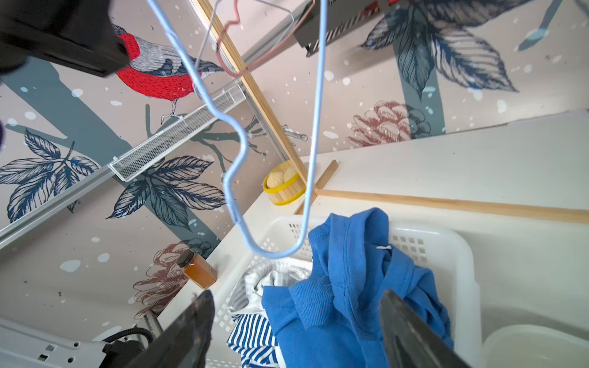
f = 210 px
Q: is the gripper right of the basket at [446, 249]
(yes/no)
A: no
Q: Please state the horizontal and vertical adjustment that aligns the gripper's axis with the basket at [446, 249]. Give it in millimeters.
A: right: 178 millimeters, down: 88 millimeters
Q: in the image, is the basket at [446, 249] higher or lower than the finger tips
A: higher
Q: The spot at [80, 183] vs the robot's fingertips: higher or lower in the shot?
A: higher
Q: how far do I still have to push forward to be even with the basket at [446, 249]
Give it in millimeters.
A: ~125 millimeters
